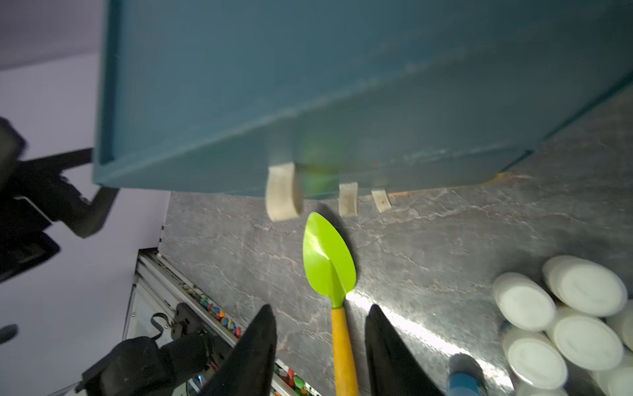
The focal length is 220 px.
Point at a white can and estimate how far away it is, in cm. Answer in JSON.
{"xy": [537, 363], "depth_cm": 16.5}
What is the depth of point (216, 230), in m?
0.41
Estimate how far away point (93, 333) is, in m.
0.52
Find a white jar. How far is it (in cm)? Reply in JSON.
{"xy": [526, 306], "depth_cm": 17.0}
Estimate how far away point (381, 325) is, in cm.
8.2
